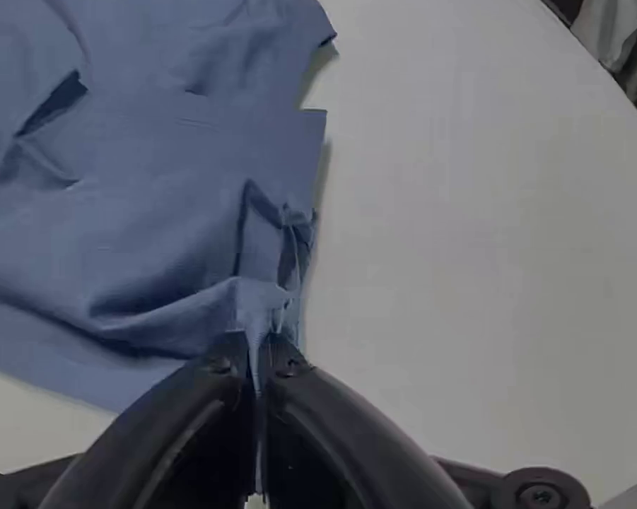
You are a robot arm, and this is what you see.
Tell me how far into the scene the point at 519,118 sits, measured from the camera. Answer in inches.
10.4 inches
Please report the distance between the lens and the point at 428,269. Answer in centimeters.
19.9 centimeters
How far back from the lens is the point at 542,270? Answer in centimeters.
20.6 centimeters
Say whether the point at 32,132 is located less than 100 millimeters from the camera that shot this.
no
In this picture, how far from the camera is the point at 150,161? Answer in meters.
0.191 meters
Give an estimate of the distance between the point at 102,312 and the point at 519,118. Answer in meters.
0.290 meters
